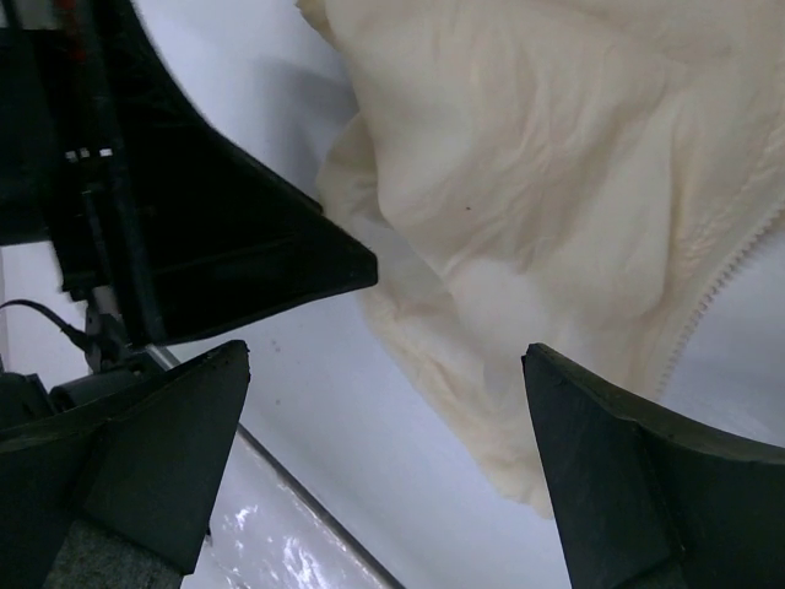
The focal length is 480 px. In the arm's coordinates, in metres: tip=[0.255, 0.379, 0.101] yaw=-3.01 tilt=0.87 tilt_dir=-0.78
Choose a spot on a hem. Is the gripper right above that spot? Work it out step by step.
Hem: at (491, 405)
Where the gripper would land: (502, 301)
Gap right in the picture ~ -0.003 m
Gap up in the picture ~ -0.052 m
Picture right, in the arm's axes = (cos(yaw), sin(yaw)) = (cos(-3.01), sin(-3.01)) = (-0.991, -0.131)
Picture up, in the arm's axes = (-sin(yaw), cos(yaw)) = (0.131, -0.991)
Move = gap right * picture right + gap up * picture up = -0.003 * (-0.991, -0.131) + (-0.052) * (0.131, -0.991) = (-0.004, 0.052) m
Target = tip + move = (0.255, 0.379) + (-0.004, 0.052) = (0.251, 0.431) m
Distance to move = sqrt((-0.004)**2 + 0.052**2) = 0.052 m
Lined up (within 0.02 m)? 0.052 >= 0.02, so no
